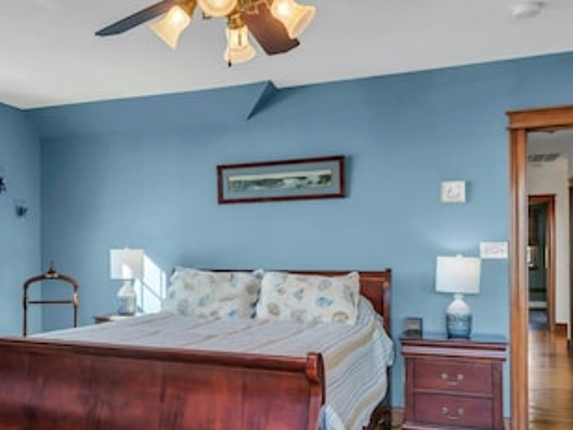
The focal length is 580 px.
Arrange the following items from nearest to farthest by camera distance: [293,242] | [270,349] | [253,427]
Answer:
[253,427] → [270,349] → [293,242]

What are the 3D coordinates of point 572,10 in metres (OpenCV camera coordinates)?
(1.50, -1.08, 3.40)

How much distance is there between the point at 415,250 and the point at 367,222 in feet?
1.31

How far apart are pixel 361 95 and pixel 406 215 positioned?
3.12 ft

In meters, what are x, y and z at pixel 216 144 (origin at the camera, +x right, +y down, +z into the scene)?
(-0.60, -0.58, 4.85)

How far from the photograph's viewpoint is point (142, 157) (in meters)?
5.04

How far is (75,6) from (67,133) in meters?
2.45

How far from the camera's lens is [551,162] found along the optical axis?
849cm

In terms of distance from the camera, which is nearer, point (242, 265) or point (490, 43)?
point (490, 43)

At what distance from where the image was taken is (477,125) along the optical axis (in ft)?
14.0

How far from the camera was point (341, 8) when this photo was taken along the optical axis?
10.4ft

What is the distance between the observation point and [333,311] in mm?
3731

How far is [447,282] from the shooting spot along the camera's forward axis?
3869 mm

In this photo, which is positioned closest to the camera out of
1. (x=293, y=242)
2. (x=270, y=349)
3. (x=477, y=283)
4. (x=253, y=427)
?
(x=253, y=427)

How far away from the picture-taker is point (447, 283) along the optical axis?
3.86 m

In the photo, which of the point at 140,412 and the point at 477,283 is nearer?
the point at 140,412

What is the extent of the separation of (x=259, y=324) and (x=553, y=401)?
109 inches

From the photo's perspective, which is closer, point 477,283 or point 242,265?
point 477,283

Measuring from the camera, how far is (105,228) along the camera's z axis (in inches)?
200

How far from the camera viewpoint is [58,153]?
526 centimetres

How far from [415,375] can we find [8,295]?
341 cm

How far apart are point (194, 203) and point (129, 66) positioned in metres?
1.33

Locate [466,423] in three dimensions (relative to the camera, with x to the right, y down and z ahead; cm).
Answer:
(109, 130, 369)
